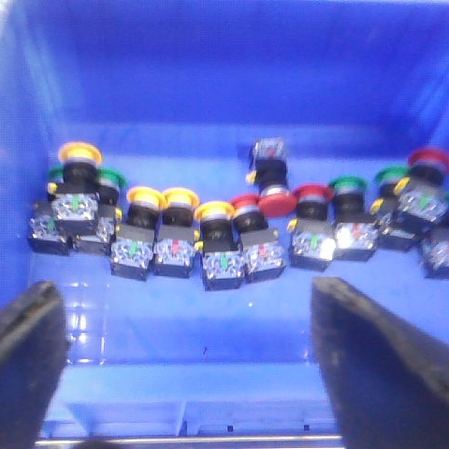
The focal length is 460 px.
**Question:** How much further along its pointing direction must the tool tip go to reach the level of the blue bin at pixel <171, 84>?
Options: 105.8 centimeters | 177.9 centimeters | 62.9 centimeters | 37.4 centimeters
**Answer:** 37.4 centimeters

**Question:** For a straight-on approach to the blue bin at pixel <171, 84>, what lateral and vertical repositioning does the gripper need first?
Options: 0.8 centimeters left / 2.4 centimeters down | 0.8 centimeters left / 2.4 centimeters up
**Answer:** 0.8 centimeters left / 2.4 centimeters up

